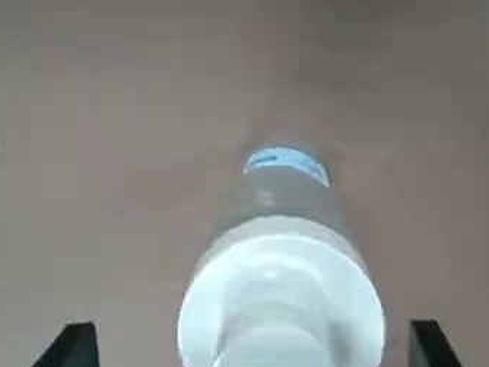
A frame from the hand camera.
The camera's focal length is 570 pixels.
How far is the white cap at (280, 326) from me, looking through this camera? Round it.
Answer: 12cm, roughly.
